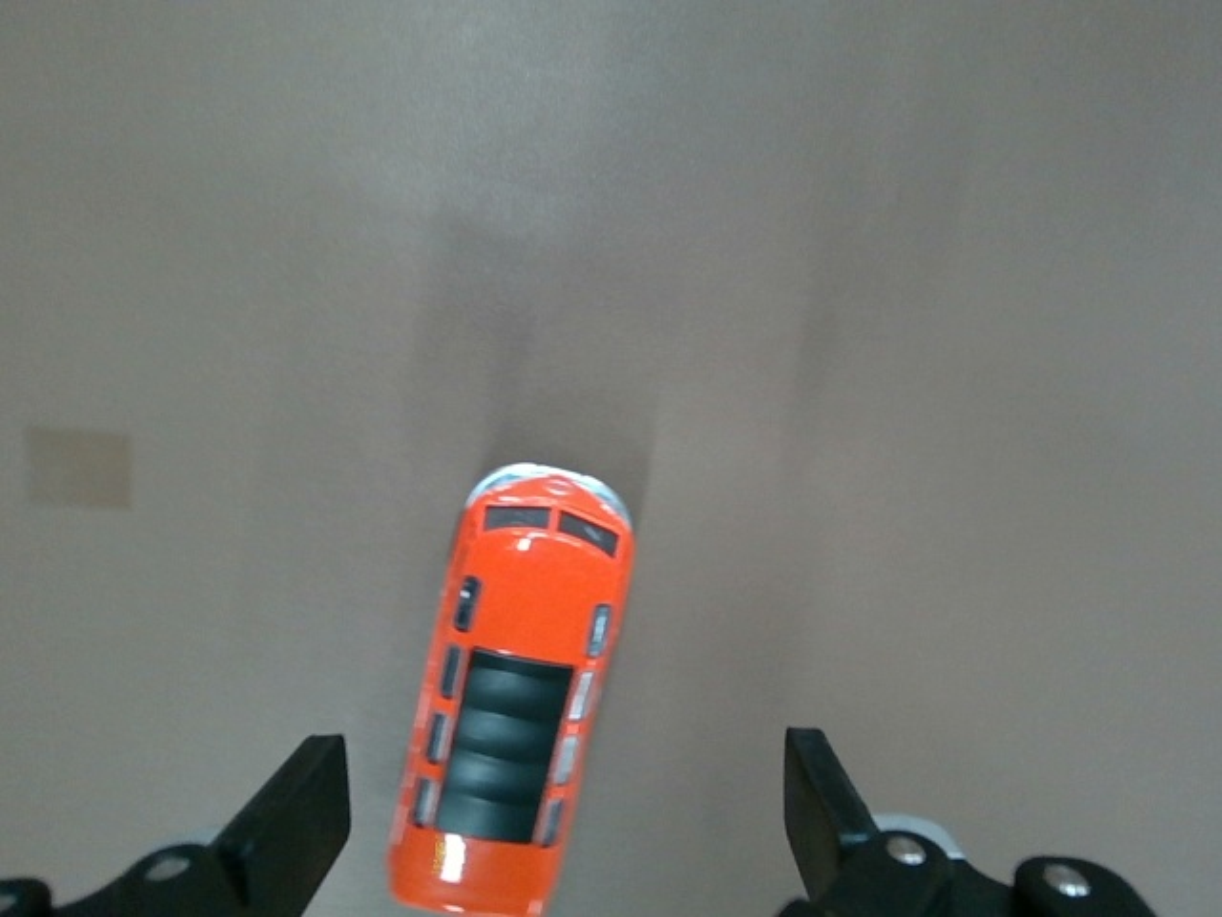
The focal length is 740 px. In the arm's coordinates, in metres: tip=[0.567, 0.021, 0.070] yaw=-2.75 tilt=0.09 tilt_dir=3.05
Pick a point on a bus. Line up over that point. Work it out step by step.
Bus: pixel (516, 692)
Spot straight below the gripper: (568, 695)
Error right in the picture: about -0.013 m
Error up in the picture: about 0.003 m
Picture right, in the arm's axes = (cos(yaw), sin(yaw)) = (cos(-2.75), sin(-2.75)) = (-0.924, -0.382)
Picture up, in the arm's axes = (-sin(yaw), cos(yaw)) = (0.382, -0.924)
Move = error right * picture right + error up * picture up = -0.013 * (-0.924, -0.382) + 0.003 * (0.382, -0.924) = (0.013, 0.002) m
Goal = tip + move = (0.567, 0.021) + (0.013, 0.002) = (0.580, 0.023) m
Distance to move = sqrt(0.013^2 + 0.002^2) = 0.013 m
Lined up already (within 0.02 m)? 0.013 < 0.02, so yes
